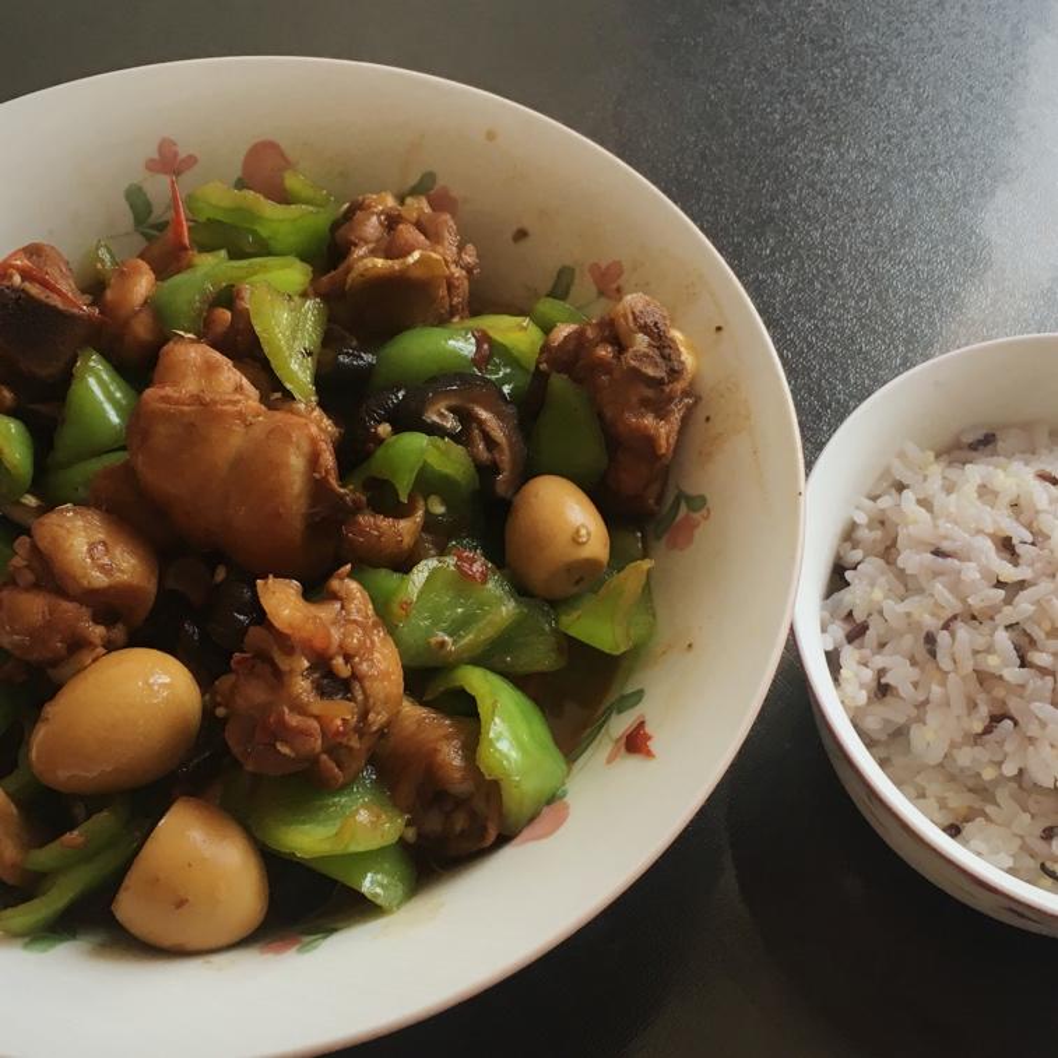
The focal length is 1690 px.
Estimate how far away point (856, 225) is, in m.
0.461
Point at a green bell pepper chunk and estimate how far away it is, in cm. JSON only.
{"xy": [461, 617], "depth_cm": 32.1}
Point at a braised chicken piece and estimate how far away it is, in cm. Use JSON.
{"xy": [236, 466], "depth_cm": 30.8}
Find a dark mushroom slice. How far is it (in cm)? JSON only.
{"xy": [470, 424], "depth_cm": 33.5}
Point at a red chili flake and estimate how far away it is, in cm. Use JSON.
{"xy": [178, 220], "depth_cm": 36.4}
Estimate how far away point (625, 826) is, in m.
0.298
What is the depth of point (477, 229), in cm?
38.1
